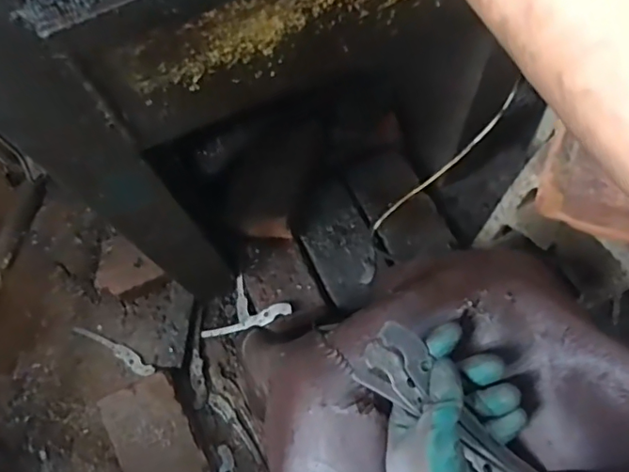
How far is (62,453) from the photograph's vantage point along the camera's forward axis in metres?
0.91

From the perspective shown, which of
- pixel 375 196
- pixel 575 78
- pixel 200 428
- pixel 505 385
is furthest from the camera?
pixel 375 196

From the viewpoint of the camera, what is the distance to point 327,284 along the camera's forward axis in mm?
911

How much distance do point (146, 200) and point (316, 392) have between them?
11.87 inches

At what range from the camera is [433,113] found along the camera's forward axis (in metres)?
0.87

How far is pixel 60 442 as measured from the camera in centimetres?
91.9

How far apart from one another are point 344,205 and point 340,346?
0.54 m

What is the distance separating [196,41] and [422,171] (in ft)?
1.96

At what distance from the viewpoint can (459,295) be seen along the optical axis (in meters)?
0.44

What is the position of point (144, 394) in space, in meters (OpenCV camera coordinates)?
(-0.270, 0.255, 0.861)

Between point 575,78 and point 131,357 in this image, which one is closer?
point 575,78

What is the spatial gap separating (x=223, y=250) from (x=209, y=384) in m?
0.23

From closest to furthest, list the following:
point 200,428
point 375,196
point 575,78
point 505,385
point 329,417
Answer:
point 575,78
point 505,385
point 329,417
point 200,428
point 375,196

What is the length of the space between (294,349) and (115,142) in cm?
24.5

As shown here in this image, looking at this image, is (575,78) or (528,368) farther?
(528,368)

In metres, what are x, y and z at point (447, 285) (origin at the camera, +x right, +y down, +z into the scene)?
(0.115, 0.043, 0.455)

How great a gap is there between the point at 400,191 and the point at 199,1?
634 millimetres

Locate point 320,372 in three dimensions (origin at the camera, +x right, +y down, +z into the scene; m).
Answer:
(0.005, 0.113, 0.434)

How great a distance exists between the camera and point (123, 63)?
437 mm

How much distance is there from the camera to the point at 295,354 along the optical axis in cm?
46.3

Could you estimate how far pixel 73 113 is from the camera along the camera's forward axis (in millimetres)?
459

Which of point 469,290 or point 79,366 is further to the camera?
point 79,366

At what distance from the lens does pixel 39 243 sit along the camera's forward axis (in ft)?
3.46
